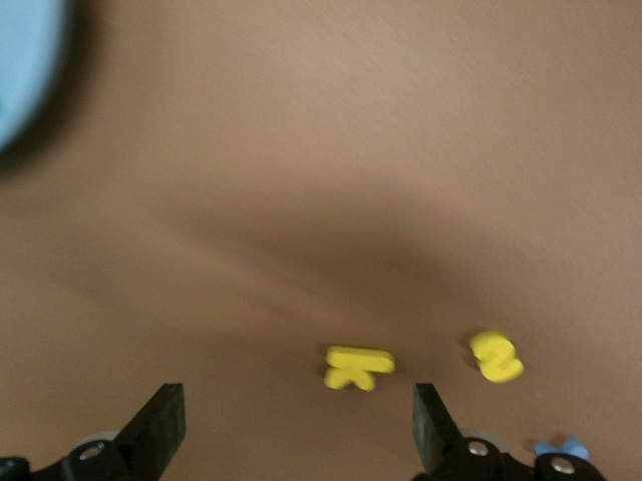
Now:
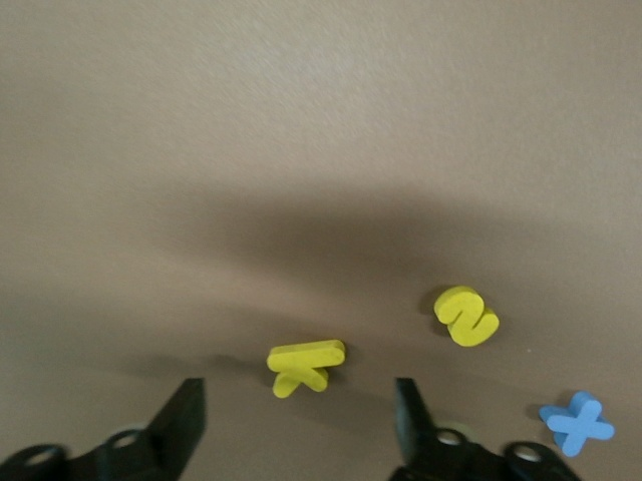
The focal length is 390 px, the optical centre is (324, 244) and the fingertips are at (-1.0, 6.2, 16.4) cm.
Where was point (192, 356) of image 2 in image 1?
[257, 340]
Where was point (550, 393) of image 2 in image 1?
[549, 433]
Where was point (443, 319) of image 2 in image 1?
[479, 355]
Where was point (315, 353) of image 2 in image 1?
[368, 359]
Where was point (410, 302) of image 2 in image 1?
[452, 335]
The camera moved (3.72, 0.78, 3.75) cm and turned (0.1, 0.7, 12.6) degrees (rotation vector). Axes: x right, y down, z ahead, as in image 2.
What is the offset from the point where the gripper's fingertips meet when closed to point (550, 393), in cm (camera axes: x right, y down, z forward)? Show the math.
Same point in image 1: (549, 433)
Lens distortion: small
Corrected for the turn = (549, 433) rotated by (-0.1, -0.7, -12.6) degrees = (578, 380)
Parallax in x = 578 - 550 = 28 px
Pixels from centre = 578 - 324 = 254 px
Depth = (focal length × move right - pixels from centre × move ahead) / parallax = (390 × 3.72 - 254 × 3.75) / 28 = (1450.8 - 952.5) / 28 = 498.3 / 28 = 17.8 cm
Right of the camera = (x - centre x) × depth / focal length = (550 - 324) × 17.8 / 390 = 10.3 cm
Down from the camera = (y - centre y) × depth / focal length = (393 - 244) × 17.8 / 390 = 6.8 cm
Offset = (right, down, depth) - fingertips = (10.3, 6.8, 17.8) - (-1.0, 6.2, 16.4) = (11.3, 0.6, 1.4) cm
Between the fingers? no
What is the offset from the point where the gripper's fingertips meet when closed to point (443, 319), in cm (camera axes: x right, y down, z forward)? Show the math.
Same point in image 1: (479, 355)
Lens distortion: small
Corrected for the turn = (479, 355) rotated by (-0.1, -0.7, -12.6) degrees = (494, 319)
Parallax in x = 494 - 443 = 51 px
Pixels from centre = 494 - 324 = 170 px
Depth = (focal length × move right - pixels from centre × move ahead) / parallax = (390 × 3.72 - 170 × 3.75) / 51 = (1450.8 - 637.5) / 51 = 813.3 / 51 = 15.9 cm
Right of the camera = (x - centre x) × depth / focal length = (443 - 324) × 15.9 / 390 = 4.9 cm
Down from the camera = (y - centre y) × depth / focal length = (319 - 244) × 15.9 / 390 = 3.1 cm
Offset = (right, down, depth) - fingertips = (4.9, 3.1, 15.9) - (-1.0, 6.2, 16.4) = (5.9, -3.1, -0.5) cm
Between the fingers? no
